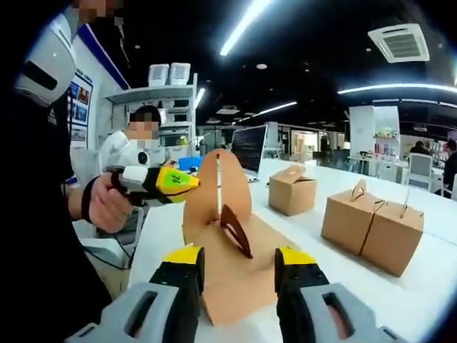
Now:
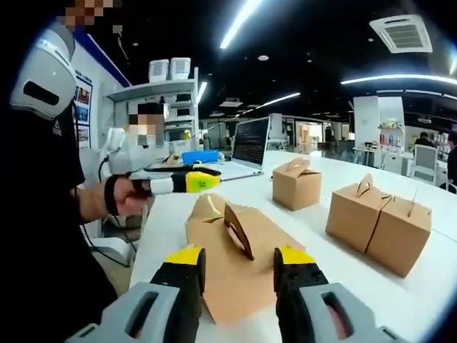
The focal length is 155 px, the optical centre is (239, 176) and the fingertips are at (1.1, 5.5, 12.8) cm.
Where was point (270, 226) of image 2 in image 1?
[267, 229]
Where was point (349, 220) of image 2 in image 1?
[343, 224]
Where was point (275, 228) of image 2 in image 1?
[272, 231]
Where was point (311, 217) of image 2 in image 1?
[306, 222]
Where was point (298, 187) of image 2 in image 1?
[293, 193]
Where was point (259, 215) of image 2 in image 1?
[255, 219]
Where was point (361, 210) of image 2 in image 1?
[355, 213]
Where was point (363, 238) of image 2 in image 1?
[357, 241]
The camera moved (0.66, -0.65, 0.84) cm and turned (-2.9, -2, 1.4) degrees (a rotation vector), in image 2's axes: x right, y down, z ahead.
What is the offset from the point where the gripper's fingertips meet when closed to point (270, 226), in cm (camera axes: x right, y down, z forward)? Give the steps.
Match in image 1: (267, 229)
Lens distortion: small
Without the rotation = (267, 229) rotated by (2.9, 2, -1.4) degrees = (273, 220)
Parallax in y = 220 - 226 = -6 px, too small to triangulate
Estimated depth ~ 16.1 cm
Right of the camera ~ 3.3 cm
Down from the camera ~ 5.4 cm
From the fingertips = (right, down, depth) - fingertips = (3.3, 5.4, 16.1) - (1.1, 5.5, 12.8) = (2.2, -0.1, 3.3) cm
Would the fingertips close on that exact spot? no
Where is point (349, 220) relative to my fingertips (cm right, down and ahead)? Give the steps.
Match in image 1: (343, 224)
Lens distortion: too large to triangulate
Estimated depth ~ 20.2 cm
Right of the camera ~ 18.1 cm
Down from the camera ~ 7.3 cm
From the fingertips = (right, down, depth) - fingertips = (18.1, 7.3, 20.2) - (1.1, 5.5, 12.8) = (17.0, 1.8, 7.4) cm
Would the fingertips close on that exact spot? no
